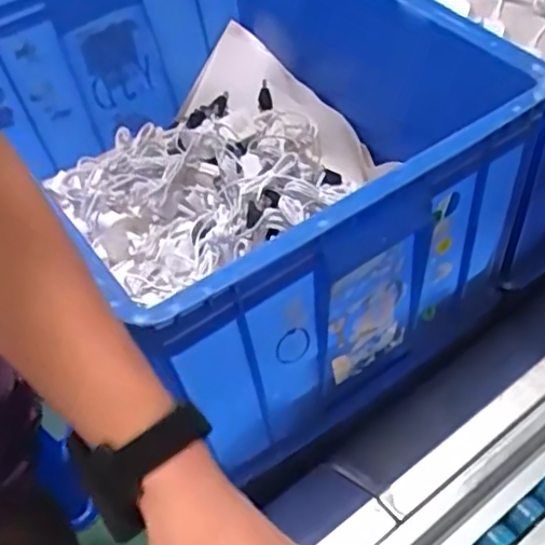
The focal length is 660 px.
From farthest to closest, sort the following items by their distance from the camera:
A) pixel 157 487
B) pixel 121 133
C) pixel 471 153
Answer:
pixel 121 133
pixel 471 153
pixel 157 487

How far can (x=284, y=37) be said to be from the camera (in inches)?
34.49

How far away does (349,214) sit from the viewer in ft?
1.58

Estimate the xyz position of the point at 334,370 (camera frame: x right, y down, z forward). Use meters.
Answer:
(0.063, 0.100, 0.657)

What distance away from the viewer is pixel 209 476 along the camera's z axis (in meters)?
0.36

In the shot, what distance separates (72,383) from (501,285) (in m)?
0.56

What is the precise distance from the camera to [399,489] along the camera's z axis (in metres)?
0.55

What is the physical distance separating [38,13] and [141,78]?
150 mm

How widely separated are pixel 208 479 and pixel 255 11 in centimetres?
70.2

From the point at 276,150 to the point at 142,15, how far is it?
0.23 meters

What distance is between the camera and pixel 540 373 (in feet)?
1.97

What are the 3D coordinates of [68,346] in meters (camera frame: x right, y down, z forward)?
(-0.106, 0.040, 0.359)

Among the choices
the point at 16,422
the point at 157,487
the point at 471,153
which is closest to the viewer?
the point at 157,487

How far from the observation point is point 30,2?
0.80 meters

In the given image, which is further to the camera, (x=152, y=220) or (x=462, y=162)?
(x=152, y=220)

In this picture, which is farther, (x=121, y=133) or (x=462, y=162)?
(x=121, y=133)

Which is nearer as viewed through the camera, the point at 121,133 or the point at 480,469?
the point at 480,469

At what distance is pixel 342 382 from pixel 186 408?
0.33 meters

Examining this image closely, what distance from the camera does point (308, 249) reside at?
1.592 ft

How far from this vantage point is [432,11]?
0.64m

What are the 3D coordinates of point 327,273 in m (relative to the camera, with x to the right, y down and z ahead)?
(0.045, 0.002, 0.530)

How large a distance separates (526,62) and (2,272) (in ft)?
1.49

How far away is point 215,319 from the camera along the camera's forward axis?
1.593 ft
